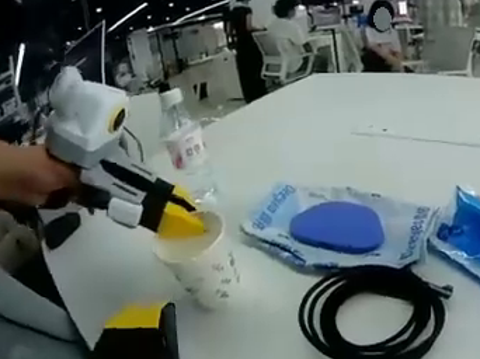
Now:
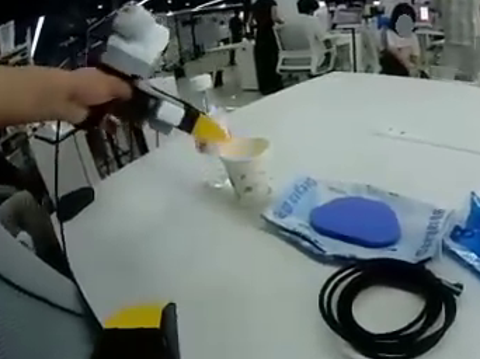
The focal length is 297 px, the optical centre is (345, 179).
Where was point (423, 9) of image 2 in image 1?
[401, 4]
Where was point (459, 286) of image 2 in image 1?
[448, 289]
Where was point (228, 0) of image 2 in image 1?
[207, 11]
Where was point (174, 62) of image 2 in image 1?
[159, 77]
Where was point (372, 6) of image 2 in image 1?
[352, 5]
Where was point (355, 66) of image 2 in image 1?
[338, 66]
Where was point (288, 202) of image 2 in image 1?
[266, 212]
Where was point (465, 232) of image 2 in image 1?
[453, 229]
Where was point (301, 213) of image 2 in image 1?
[280, 223]
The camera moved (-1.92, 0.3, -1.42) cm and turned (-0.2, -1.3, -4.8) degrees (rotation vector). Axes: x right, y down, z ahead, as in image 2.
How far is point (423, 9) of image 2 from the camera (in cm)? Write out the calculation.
Same point in image 1: (401, 4)
Lens distortion: too large to triangulate
Depth by eye: about 276.3 cm
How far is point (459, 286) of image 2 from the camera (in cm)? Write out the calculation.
Same point in image 1: (448, 289)
Lens distortion: too large to triangulate
Depth by eye: about 25.3 cm
